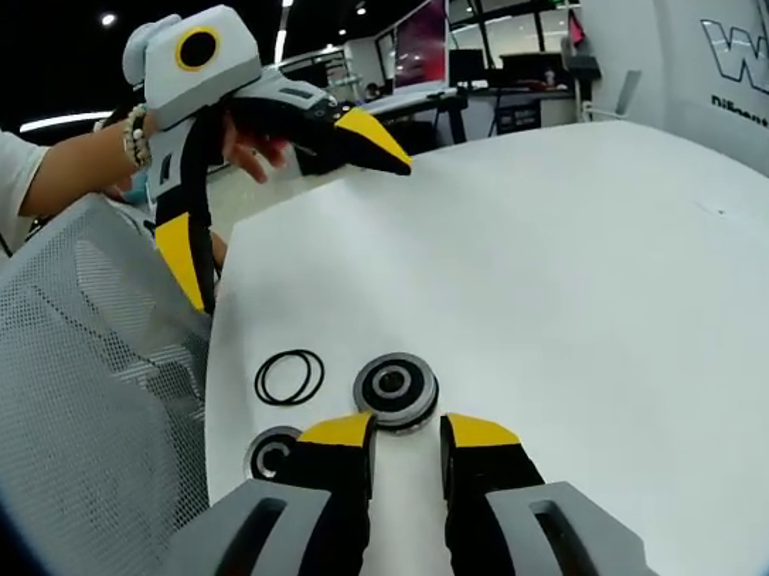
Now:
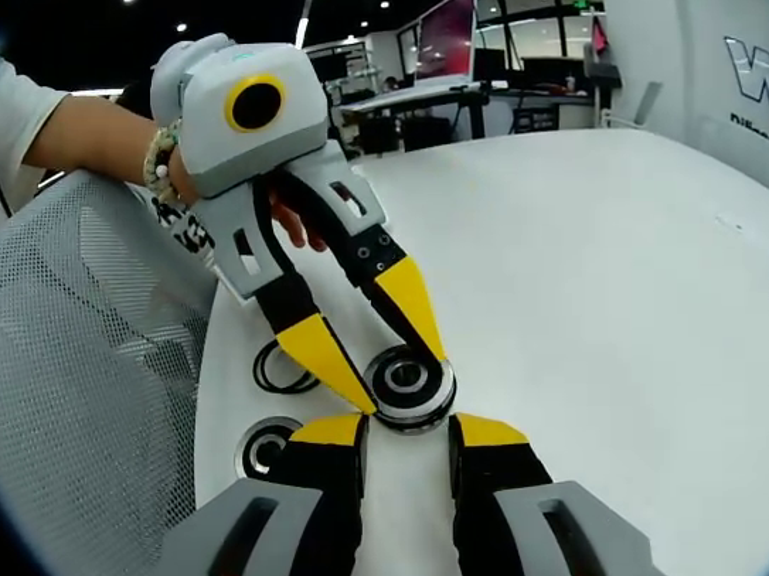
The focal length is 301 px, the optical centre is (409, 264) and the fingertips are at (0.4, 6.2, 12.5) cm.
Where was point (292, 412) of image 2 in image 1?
[293, 421]
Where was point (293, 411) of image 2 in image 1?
[294, 420]
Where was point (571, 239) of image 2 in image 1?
[552, 238]
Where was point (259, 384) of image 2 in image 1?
[261, 397]
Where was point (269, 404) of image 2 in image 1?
[271, 415]
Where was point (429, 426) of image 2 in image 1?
[416, 427]
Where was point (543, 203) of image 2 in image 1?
[523, 204]
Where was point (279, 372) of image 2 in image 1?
[279, 386]
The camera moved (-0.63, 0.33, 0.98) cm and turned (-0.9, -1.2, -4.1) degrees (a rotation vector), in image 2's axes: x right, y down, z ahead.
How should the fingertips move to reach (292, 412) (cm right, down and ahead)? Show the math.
Match in image 1: (293, 421)
Lens distortion: too large to triangulate
Depth ~ 13.4 cm
Right of the camera ~ -6.1 cm
Down from the camera ~ 7.7 cm
From the fingertips = (right, down, depth) - fingertips = (-6.1, 7.7, 13.4) - (0.4, 6.2, 12.5) = (-6.5, 1.5, 0.9) cm
Would the fingertips close on that exact spot? no
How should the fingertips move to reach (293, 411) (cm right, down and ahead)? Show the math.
Match in image 1: (294, 420)
Lens distortion: too large to triangulate
Depth ~ 13.5 cm
Right of the camera ~ -6.0 cm
Down from the camera ~ 7.7 cm
From the fingertips = (right, down, depth) - fingertips = (-6.0, 7.7, 13.5) - (0.4, 6.2, 12.5) = (-6.4, 1.5, 1.0) cm
Would the fingertips close on that exact spot? no
